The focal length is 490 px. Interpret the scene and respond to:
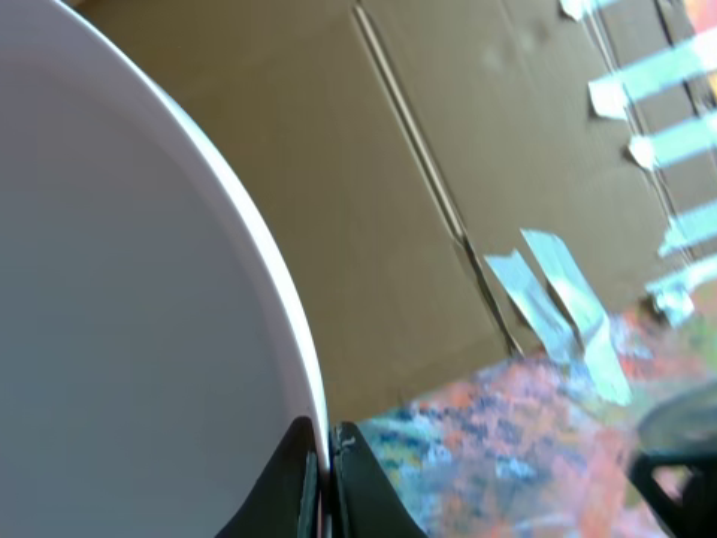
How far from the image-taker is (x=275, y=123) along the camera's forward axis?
0.710m

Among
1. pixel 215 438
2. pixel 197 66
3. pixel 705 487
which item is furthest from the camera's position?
pixel 197 66

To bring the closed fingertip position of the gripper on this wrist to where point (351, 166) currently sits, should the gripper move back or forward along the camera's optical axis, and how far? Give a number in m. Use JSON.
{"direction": "forward", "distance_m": 0.627}

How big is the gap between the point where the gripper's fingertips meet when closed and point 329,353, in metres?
0.685

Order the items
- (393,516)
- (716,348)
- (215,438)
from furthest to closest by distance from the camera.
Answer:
(716,348), (215,438), (393,516)

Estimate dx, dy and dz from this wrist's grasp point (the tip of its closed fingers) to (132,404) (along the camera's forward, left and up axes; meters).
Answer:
(0.015, 0.046, 0.002)

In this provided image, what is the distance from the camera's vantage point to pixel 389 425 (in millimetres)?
792

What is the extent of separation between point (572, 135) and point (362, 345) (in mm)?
439

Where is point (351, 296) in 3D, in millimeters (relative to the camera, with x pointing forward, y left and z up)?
(756, 12, -43)

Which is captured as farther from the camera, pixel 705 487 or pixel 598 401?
pixel 598 401

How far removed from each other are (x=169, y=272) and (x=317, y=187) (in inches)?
25.33

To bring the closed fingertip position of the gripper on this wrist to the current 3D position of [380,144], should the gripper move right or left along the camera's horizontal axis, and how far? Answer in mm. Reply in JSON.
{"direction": "right", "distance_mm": 38}

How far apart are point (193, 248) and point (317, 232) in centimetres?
65.0

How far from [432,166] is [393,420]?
1.329 ft

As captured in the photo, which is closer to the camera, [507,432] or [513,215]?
[513,215]

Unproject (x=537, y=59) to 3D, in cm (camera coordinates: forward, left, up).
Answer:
(70.1, -25.1, 29.6)

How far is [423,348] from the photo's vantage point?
2.522ft

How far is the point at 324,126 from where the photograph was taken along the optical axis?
71.1cm

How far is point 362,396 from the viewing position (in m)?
0.783

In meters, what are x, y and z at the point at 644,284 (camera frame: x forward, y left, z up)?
(0.746, -0.423, -0.024)

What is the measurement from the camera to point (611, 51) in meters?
0.696

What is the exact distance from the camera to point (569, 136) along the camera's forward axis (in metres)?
0.718

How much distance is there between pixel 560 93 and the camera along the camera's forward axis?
0.708 meters

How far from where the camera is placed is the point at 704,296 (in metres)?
0.748

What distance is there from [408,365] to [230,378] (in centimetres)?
69.2

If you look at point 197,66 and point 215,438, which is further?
point 197,66

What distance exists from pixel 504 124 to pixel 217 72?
0.424 metres
